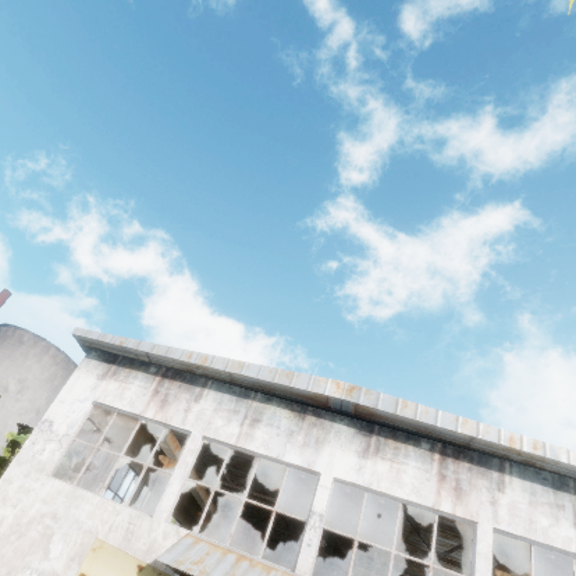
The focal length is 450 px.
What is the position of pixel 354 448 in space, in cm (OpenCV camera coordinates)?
(186, 474, 1289)

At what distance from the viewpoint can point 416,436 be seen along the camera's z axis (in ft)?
43.0

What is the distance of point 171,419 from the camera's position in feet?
44.8

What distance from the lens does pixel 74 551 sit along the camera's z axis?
36.5 feet

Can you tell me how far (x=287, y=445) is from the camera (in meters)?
13.0

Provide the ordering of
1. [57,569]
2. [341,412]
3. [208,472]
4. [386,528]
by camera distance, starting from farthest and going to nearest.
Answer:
[208,472] > [386,528] > [341,412] > [57,569]

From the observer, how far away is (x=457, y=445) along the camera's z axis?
13.1 metres

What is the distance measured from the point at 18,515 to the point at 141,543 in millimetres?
3819

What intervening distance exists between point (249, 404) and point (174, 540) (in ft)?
14.4

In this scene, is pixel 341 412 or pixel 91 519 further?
pixel 341 412

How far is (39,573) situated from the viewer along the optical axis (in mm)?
10787

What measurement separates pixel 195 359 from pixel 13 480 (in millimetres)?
6520

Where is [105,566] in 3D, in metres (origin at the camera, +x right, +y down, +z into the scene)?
(-4.11, 6.26, 9.27)

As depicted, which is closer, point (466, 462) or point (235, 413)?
point (466, 462)

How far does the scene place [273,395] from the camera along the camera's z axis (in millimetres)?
14359

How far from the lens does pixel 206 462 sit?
22.1m

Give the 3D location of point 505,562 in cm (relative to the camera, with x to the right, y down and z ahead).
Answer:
(709, 912, 1476)

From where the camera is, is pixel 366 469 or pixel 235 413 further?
pixel 235 413

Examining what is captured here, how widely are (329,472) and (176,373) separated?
19.7 feet

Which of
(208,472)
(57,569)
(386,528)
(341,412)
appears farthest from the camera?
(208,472)

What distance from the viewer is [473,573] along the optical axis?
10819mm

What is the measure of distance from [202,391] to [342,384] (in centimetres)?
457

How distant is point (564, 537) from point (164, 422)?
11142 millimetres
